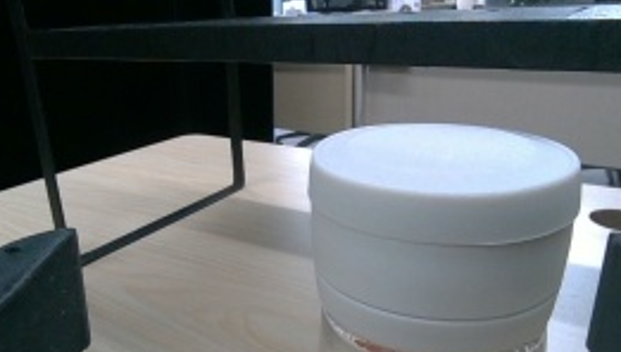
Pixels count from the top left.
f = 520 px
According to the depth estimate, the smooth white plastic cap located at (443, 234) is 0.1 m from the camera.
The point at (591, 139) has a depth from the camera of 1.6 m.
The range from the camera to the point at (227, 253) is 0.4 m.
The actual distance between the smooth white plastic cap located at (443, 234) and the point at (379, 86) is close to 1.8 m.
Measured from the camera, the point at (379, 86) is 1.9 m away.
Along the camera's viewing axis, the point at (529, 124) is 1.6 m out.
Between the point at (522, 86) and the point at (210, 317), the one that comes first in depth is the point at (210, 317).
